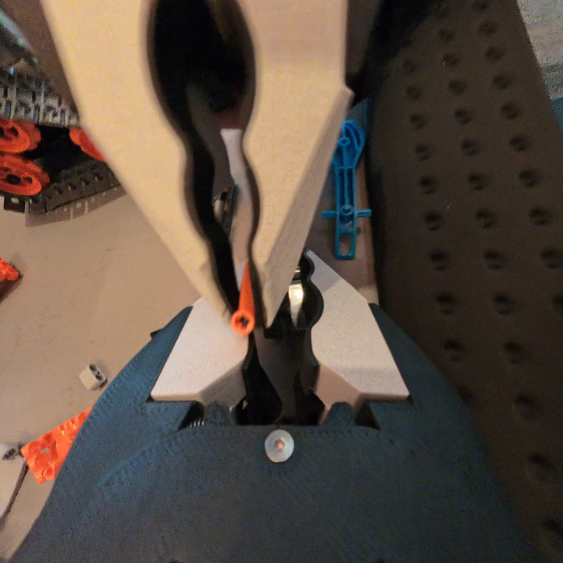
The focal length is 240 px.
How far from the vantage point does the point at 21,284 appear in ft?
0.613

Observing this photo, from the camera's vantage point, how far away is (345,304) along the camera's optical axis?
3.70 inches

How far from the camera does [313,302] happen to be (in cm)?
10.1

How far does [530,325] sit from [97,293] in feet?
0.837

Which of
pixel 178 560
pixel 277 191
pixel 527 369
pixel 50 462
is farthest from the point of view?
pixel 50 462

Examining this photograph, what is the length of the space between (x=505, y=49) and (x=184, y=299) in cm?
25.0

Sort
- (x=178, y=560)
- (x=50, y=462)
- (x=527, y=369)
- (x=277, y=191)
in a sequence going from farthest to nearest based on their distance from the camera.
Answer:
(x=50, y=462) → (x=527, y=369) → (x=277, y=191) → (x=178, y=560)

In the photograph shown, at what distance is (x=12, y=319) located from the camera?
0.590 feet

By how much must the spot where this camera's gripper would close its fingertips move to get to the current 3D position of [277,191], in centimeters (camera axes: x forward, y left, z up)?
(-9.3, 0.1, 0.7)

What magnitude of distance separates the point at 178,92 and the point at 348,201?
0.110m

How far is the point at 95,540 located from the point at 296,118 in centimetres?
8.7

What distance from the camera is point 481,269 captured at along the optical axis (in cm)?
11.4

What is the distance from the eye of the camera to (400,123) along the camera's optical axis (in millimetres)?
141

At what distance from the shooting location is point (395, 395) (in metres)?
0.062

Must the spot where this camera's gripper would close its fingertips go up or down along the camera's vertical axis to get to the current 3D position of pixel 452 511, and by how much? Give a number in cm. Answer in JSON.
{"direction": "down", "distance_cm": 5.5}

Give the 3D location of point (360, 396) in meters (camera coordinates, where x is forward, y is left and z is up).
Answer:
(0.062, -0.021, -0.030)

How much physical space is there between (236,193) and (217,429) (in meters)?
0.135

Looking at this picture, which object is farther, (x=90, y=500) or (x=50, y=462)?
(x=50, y=462)

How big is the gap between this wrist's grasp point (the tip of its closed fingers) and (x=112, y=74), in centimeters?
11.1

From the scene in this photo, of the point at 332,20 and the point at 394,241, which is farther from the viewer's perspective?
the point at 394,241

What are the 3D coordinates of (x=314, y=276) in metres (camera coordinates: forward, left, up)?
(0.110, -0.016, 0.003)

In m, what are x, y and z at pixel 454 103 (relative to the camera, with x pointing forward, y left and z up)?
(0.138, -0.101, 0.104)

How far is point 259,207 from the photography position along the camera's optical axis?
0.061 metres

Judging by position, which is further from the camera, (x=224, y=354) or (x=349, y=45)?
(x=224, y=354)

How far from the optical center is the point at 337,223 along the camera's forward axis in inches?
5.54

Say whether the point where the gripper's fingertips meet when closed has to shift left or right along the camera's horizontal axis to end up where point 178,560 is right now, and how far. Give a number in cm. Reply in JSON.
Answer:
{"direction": "left", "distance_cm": 1.6}
